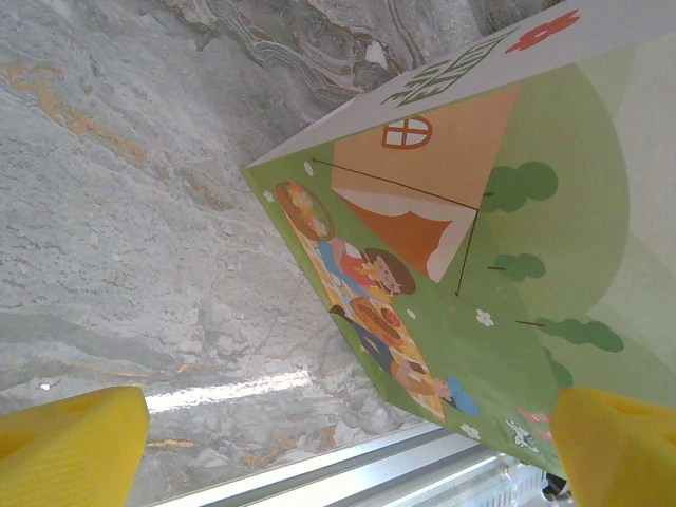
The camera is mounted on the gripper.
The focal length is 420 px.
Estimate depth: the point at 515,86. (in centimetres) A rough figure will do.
11cm
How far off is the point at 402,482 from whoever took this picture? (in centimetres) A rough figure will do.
35cm
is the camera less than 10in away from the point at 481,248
yep
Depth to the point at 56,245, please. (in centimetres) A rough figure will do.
19cm
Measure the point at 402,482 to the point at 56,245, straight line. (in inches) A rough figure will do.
12in
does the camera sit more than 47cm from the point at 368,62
nope
